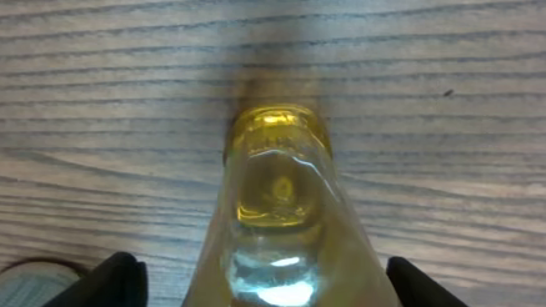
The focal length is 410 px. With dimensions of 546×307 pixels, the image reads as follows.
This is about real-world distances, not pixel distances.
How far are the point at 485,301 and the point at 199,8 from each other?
0.195 m

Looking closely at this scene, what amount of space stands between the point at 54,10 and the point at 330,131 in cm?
12.7

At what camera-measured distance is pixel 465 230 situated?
195mm

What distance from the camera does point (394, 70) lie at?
17.1cm

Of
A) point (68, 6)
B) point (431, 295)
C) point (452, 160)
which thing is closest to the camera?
point (431, 295)

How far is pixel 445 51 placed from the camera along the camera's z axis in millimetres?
169

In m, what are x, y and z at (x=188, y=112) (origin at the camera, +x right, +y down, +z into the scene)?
(-0.037, -0.018, 0.176)

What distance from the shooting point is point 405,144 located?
18.2cm

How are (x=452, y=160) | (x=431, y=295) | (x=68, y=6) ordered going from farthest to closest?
(x=452, y=160) > (x=68, y=6) > (x=431, y=295)

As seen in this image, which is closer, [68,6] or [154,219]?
[68,6]

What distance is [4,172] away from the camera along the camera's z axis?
184 mm

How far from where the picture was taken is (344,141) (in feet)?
0.594

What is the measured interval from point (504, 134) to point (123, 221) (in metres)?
0.178

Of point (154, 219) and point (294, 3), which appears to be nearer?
point (294, 3)

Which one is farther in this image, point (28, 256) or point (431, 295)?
point (28, 256)

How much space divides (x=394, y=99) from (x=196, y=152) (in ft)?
0.294

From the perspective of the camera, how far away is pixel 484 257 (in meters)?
0.200

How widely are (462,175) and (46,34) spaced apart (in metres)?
0.192

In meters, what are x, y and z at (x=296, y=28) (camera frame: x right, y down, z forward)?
(0.010, -0.052, 0.165)

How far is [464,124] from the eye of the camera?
7.05 inches

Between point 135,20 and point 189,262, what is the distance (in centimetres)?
11.5

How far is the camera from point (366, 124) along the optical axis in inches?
7.03

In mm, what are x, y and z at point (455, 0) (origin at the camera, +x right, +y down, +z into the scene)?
(74, -62, 163)
